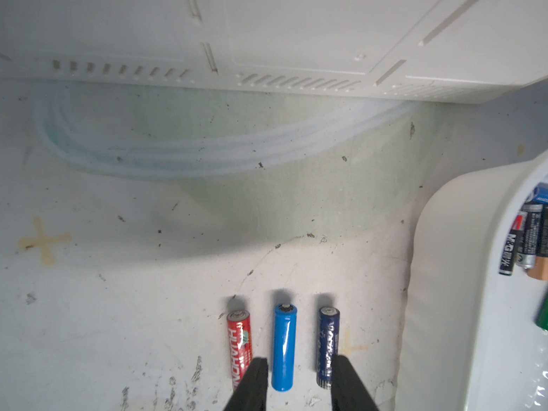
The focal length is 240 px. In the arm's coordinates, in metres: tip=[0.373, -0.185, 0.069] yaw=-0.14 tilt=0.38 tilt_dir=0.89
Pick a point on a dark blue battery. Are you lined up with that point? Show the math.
Dark blue battery: pixel (328, 331)
Going straight down, the gripper lands at: (282, 295)
Offset right in the image ≈ 0.026 m
Offset up in the image ≈ -0.020 m
Image right, in the arm's axes = (cos(yaw), sin(yaw)) = (cos(-0.14), sin(-0.14)) = (0.990, -0.140)
Image up, in the arm's axes = (-sin(yaw), cos(yaw)) = (0.140, 0.990)
Move = offset right · image right + offset up · image up = 0.026 · (0.990, -0.140) + (-0.020) · (0.140, 0.990) = (0.023, -0.023) m
Goal = tip + move = (0.373, -0.185) + (0.023, -0.023) = (0.396, -0.208) m
Length of the move = √(0.023² + (-0.023)²) = 0.033 m
Lined up (within 0.02 m)? 0.033 ≥ 0.02, so no
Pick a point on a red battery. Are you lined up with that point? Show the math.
Red battery: pixel (239, 317)
Going straight down, the gripper lands at: (282, 295)
Offset right in the image ≈ -0.026 m
Offset up in the image ≈ -0.007 m
Image right, in the arm's axes = (cos(yaw), sin(yaw)) = (cos(-0.14), sin(-0.14)) = (0.990, -0.140)
Image up, in the arm's axes = (-sin(yaw), cos(yaw)) = (0.140, 0.990)
Move = offset right · image right + offset up · image up = -0.026 · (0.990, -0.140) + (-0.007) · (0.140, 0.990) = (-0.027, -0.003) m
Goal = tip + move = (0.373, -0.185) + (-0.027, -0.003) = (0.346, -0.188) m
Length of the move = √((-0.027)² + (-0.003)²) = 0.027 m
Lined up (within 0.02 m)? 0.027 ≥ 0.02, so no
